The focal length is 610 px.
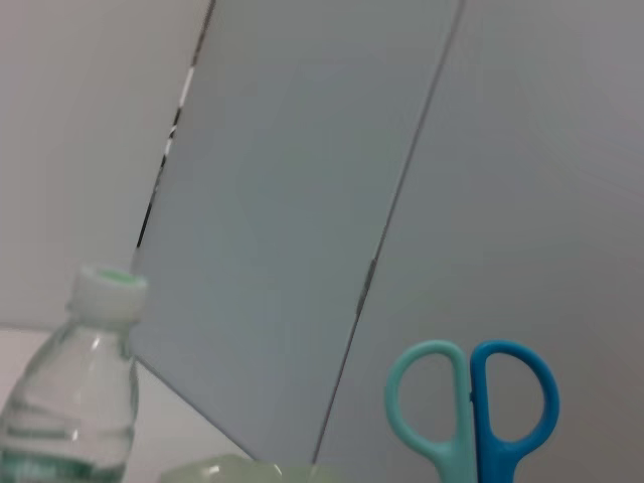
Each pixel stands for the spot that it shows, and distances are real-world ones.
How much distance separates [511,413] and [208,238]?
396 mm

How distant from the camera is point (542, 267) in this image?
0.405 m

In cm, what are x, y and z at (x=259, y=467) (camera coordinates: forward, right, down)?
(42.6, -4.8, 15.6)

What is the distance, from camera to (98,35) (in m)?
0.697

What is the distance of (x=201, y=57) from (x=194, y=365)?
0.382 metres

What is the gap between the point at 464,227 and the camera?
451 millimetres

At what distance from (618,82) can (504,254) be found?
131 mm

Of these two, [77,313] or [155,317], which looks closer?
[77,313]

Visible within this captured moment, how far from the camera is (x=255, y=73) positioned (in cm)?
68.1

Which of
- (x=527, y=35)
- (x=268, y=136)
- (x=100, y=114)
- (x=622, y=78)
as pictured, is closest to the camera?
(x=622, y=78)

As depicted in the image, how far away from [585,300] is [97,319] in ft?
0.934

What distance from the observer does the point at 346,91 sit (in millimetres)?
569

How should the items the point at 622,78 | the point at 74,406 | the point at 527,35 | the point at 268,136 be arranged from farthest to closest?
1. the point at 268,136
2. the point at 527,35
3. the point at 622,78
4. the point at 74,406

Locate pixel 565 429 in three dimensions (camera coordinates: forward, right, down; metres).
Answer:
(0.379, 0.145, 0.115)

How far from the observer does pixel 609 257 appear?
14.89 inches

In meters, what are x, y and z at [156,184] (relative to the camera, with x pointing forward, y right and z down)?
(0.786, -0.221, -0.075)

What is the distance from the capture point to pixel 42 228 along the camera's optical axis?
0.715 m

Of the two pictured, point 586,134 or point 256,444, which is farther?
point 256,444

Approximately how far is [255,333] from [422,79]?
28.3 centimetres

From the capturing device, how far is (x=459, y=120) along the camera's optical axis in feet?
1.551

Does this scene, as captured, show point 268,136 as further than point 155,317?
No

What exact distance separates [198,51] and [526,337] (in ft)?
1.848

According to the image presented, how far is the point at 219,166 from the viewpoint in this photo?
694 millimetres
